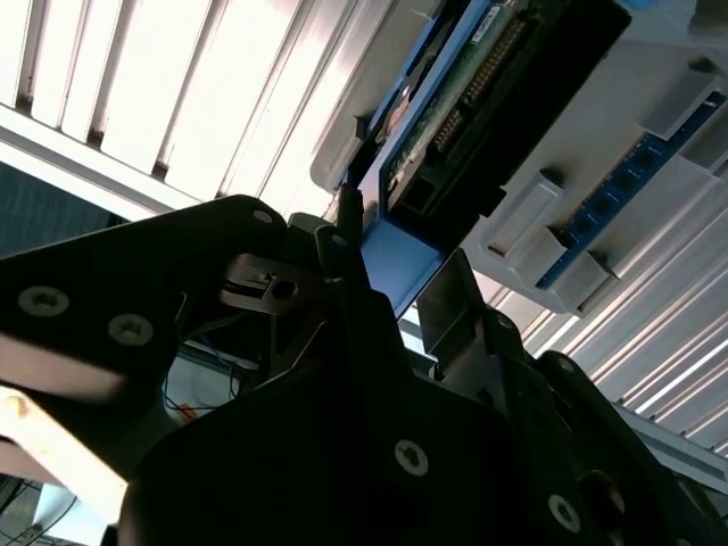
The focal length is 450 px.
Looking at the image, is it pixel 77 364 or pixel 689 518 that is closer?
pixel 77 364

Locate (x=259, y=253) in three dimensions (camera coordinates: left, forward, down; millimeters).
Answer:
(24, 103, -4)

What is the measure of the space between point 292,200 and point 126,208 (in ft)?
0.347

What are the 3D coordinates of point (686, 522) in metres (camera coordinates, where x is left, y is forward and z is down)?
(-0.058, 0.081, 0.046)

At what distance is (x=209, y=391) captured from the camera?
1.295 m

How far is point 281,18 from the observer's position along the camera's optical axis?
0.229 m

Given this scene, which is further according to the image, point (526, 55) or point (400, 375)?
point (526, 55)

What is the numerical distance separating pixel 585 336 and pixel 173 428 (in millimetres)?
335

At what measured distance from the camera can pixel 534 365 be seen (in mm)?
116

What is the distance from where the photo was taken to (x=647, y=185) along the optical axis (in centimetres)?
26.9

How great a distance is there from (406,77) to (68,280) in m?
0.178

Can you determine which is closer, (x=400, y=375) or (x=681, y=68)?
(x=400, y=375)

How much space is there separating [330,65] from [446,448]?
221 millimetres

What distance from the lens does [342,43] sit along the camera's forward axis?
9.27 inches

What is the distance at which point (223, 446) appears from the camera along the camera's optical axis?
6.1 centimetres

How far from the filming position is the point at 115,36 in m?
0.233

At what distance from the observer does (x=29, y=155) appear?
10.44 inches

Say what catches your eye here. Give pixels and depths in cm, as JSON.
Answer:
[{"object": "disk", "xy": [478, 90], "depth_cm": 10.7}]
